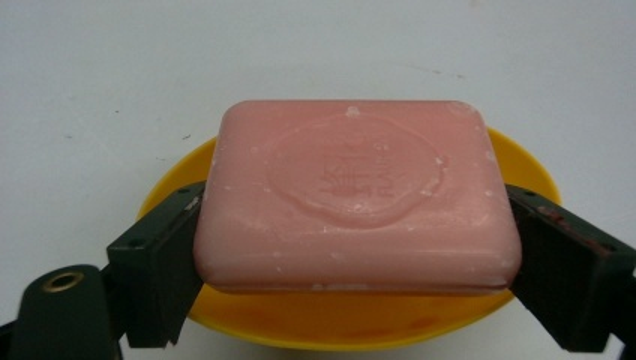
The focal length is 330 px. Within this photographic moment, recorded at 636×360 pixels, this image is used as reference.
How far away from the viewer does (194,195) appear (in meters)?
0.08

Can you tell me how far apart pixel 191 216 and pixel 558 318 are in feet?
0.27

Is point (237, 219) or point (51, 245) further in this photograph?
point (51, 245)

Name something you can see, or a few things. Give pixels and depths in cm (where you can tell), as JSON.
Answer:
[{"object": "pink soap bar", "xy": [357, 197], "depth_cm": 7.4}, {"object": "yellow dish", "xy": [341, 324]}]

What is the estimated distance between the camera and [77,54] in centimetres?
19.4

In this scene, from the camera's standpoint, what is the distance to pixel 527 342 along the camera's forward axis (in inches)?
5.22

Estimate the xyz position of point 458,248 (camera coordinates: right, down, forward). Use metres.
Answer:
(0.029, 0.014, 0.068)

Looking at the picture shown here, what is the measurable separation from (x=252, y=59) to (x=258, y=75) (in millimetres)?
14

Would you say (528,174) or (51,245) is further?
(51,245)

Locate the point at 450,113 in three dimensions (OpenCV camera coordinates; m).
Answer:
(0.035, -0.018, 0.087)

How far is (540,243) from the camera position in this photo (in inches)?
2.82

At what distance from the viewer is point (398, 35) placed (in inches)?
8.08

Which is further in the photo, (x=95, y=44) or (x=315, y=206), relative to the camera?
(x=95, y=44)

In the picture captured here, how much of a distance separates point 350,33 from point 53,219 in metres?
0.19

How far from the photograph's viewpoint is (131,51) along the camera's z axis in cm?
19.5

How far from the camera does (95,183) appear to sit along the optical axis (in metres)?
0.16

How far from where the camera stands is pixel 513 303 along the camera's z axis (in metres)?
0.14

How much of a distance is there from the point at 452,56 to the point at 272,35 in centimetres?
11.2
